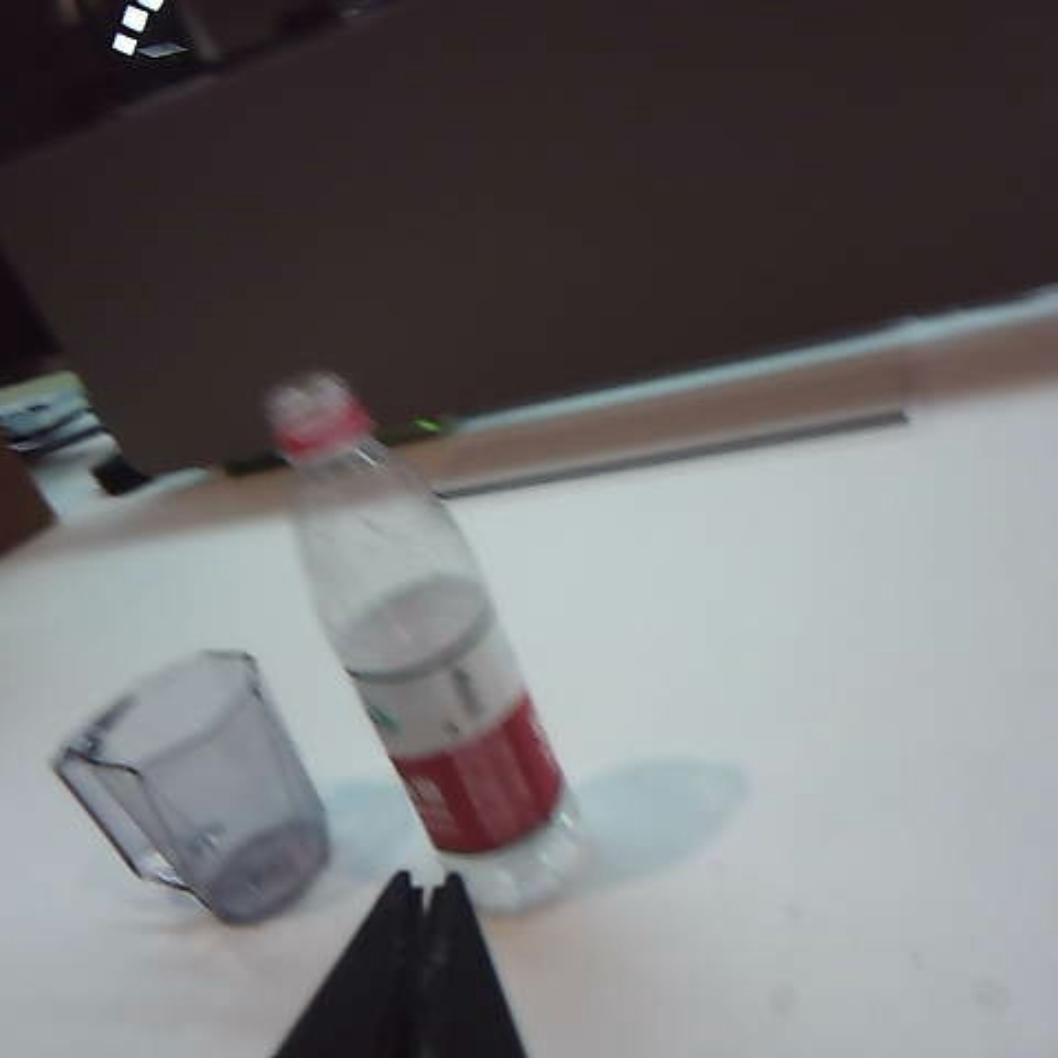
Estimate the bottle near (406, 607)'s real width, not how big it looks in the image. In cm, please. 5.8 cm
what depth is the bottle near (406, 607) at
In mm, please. 360 mm
